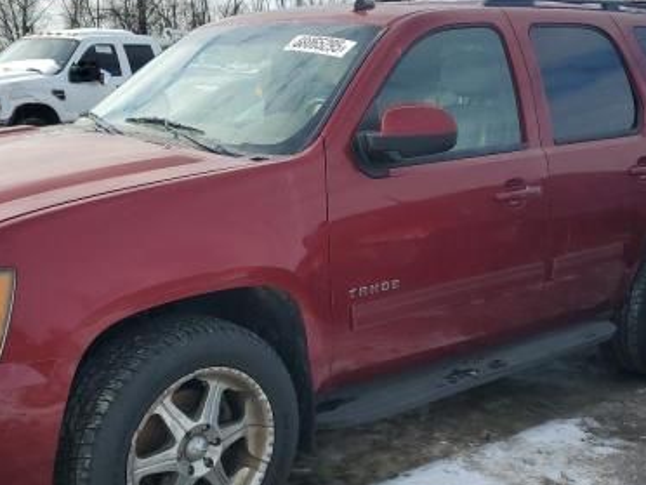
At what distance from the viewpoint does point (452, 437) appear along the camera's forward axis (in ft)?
13.5

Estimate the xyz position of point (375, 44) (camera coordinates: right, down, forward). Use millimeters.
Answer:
(204, -768, 3512)

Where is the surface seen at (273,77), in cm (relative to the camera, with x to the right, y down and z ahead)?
(-20, -66, 360)

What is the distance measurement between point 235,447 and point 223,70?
1639mm

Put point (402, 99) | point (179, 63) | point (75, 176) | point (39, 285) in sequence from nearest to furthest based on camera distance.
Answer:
point (39, 285)
point (75, 176)
point (402, 99)
point (179, 63)

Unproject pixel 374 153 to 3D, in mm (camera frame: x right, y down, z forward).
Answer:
(186, -322, 3277)

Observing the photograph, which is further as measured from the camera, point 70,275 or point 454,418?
point 454,418

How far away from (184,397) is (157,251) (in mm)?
555

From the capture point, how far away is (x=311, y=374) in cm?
323

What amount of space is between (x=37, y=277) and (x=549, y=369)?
11.4 feet

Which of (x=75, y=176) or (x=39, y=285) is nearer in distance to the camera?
(x=39, y=285)

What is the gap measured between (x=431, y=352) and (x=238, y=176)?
47.7 inches

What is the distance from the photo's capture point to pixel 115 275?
2.62m

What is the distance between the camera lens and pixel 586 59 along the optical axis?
4365mm

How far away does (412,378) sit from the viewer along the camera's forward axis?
364cm

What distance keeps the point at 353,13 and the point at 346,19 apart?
88 millimetres

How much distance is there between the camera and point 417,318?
3540 mm

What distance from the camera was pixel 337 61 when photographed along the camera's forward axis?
138 inches

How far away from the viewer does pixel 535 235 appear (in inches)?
155

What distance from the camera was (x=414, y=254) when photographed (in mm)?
3438

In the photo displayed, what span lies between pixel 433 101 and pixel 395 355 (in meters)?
1.04

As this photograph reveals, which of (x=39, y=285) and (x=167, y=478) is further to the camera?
(x=167, y=478)

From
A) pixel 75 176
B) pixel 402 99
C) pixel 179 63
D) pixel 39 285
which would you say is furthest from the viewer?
pixel 179 63
